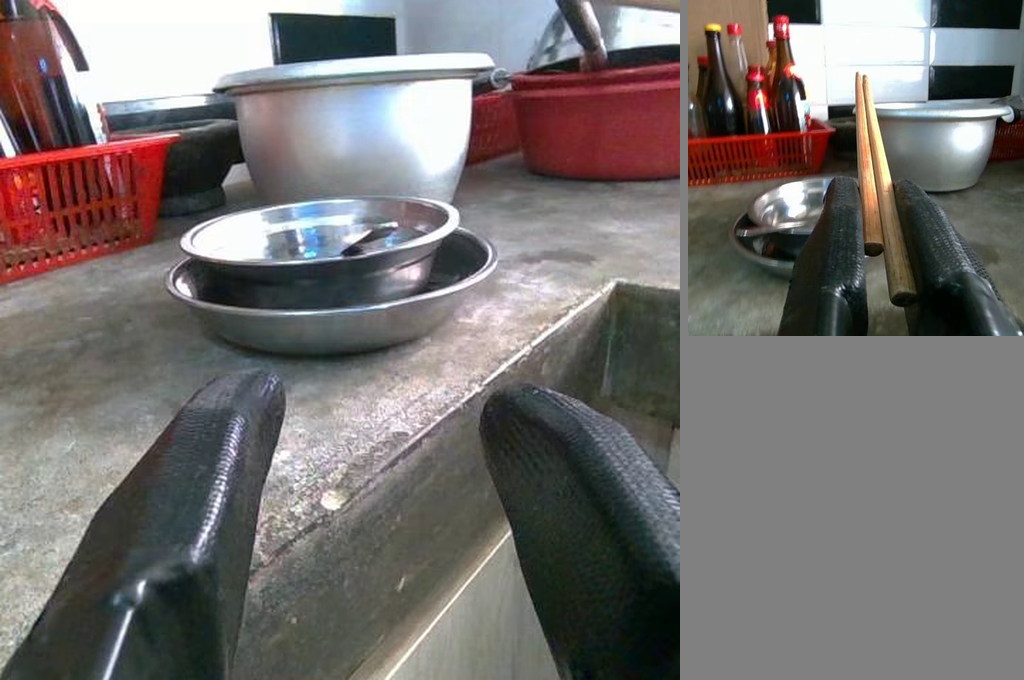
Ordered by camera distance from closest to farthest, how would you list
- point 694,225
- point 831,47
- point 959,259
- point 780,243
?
point 959,259
point 780,243
point 694,225
point 831,47

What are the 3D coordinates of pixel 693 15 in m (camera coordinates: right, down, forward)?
(-0.341, -0.320, 0.583)

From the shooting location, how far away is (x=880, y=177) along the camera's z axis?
0.105 m

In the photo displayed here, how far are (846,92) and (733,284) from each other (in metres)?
0.578

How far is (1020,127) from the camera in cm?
55.6

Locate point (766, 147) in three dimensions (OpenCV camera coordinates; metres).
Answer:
(-0.152, -0.034, 0.480)

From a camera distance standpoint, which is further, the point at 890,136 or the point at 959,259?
the point at 890,136

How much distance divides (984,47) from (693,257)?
0.849 metres

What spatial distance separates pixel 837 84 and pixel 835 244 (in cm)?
69.4

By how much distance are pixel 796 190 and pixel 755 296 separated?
136mm

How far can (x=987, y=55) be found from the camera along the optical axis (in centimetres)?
80.4

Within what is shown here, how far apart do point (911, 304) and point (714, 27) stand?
0.545m

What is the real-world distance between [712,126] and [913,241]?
0.506 meters

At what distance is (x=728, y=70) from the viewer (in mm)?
518

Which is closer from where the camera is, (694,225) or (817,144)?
(694,225)

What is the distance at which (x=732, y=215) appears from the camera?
0.361 metres

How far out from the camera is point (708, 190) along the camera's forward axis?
0.457 m

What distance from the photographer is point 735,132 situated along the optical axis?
0.504 metres

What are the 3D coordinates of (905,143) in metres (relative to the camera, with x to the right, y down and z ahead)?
(0.069, -0.035, 0.396)

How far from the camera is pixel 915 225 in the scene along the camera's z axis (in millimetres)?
72

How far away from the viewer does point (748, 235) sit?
0.241m

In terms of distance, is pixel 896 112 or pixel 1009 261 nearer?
pixel 1009 261

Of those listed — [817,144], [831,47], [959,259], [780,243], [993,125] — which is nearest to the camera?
[959,259]
